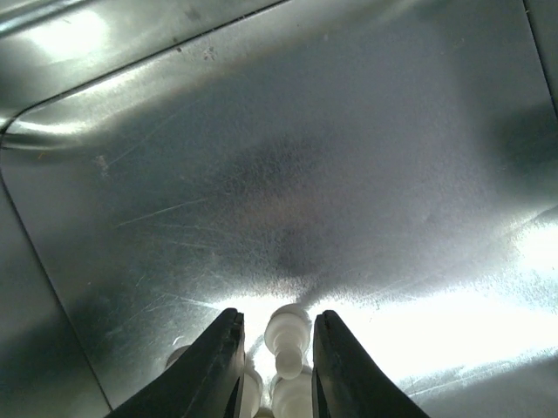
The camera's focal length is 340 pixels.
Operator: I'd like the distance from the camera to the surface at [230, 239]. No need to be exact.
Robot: 12 cm
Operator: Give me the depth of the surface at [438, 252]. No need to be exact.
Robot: 12 cm
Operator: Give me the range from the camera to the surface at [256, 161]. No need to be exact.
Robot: 11 cm
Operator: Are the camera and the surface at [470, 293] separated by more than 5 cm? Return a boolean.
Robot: true
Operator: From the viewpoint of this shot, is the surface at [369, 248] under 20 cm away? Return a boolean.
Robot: true
